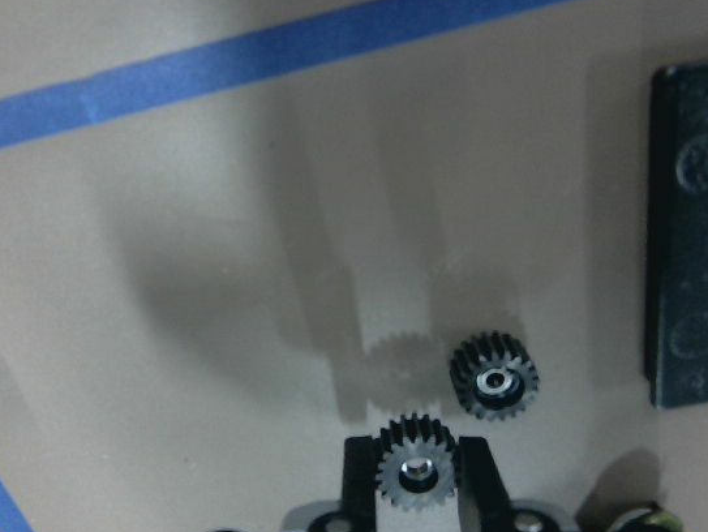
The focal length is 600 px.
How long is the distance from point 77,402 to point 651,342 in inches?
5.99

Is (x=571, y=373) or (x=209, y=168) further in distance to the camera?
(x=571, y=373)

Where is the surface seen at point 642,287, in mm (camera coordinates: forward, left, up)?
(157, -75, -6)

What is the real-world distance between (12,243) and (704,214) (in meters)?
0.163

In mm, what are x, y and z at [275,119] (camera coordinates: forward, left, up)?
(136, 18, 33)

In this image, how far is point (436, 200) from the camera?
5.72 inches

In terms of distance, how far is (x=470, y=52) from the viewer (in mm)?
132

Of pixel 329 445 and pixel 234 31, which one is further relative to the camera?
pixel 329 445

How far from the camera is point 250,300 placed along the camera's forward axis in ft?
0.504

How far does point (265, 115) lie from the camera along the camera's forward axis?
0.445 feet

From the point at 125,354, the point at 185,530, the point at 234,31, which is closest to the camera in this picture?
the point at 234,31

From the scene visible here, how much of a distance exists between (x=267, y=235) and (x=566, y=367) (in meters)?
0.089

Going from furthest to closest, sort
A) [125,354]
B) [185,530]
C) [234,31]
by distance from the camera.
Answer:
1. [185,530]
2. [125,354]
3. [234,31]

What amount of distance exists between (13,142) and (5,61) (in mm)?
17

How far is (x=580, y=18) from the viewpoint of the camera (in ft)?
0.427

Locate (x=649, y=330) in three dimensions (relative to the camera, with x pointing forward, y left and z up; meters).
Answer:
(0.156, -0.077, -0.017)

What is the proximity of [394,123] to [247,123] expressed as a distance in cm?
3.3

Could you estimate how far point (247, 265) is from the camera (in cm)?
15.0

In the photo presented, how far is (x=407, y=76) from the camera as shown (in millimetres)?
134

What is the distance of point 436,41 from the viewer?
0.131 metres

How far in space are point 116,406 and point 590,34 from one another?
0.149 m

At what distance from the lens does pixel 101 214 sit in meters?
0.143

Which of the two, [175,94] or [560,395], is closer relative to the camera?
[175,94]
